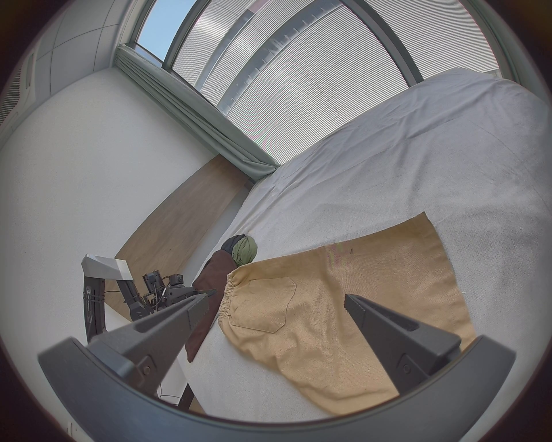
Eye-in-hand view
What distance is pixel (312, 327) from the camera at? About 197 mm from the camera.
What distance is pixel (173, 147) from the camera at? About 1069 mm from the camera.
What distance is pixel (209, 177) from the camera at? About 1192 mm from the camera.
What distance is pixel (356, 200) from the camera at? About 326 mm from the camera.
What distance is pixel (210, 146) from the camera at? About 1260 mm from the camera.
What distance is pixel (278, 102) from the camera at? About 959 mm from the camera.
